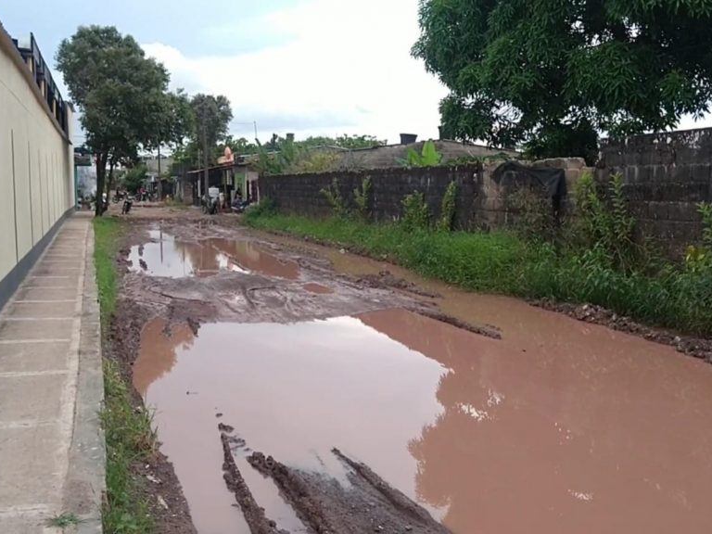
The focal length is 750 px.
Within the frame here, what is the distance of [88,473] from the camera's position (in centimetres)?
381

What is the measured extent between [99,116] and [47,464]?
28361mm

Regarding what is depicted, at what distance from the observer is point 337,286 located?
1180 cm

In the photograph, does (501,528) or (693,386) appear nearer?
(501,528)

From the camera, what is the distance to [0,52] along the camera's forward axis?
1026 cm

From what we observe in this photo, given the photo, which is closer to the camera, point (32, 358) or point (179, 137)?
point (32, 358)

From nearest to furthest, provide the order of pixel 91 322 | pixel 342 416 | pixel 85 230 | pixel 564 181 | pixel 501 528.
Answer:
pixel 501 528 < pixel 342 416 < pixel 91 322 < pixel 564 181 < pixel 85 230

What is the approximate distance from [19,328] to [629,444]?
5680mm

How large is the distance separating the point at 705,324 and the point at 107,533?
631 cm

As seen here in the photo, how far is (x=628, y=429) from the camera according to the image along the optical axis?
17.1 ft

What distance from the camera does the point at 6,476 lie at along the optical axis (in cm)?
378

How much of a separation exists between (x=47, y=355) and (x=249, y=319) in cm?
314

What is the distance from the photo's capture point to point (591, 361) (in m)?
7.15

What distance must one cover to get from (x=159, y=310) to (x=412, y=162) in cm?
999

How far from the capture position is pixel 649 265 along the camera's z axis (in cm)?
916

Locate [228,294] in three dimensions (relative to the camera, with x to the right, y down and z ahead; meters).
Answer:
(-1.84, 0.40, 10.95)

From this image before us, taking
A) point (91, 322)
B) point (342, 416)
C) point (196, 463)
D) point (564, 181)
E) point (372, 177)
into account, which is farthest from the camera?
point (372, 177)

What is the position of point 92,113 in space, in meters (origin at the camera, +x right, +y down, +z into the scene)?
(-10.44, -6.08, 30.12)

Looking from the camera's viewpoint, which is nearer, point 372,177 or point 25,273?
point 25,273

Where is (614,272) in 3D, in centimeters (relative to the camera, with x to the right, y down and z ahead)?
(320, 6, 923)

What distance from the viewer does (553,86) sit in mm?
13734

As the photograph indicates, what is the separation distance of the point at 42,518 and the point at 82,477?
0.43 m

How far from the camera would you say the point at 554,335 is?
27.0 ft
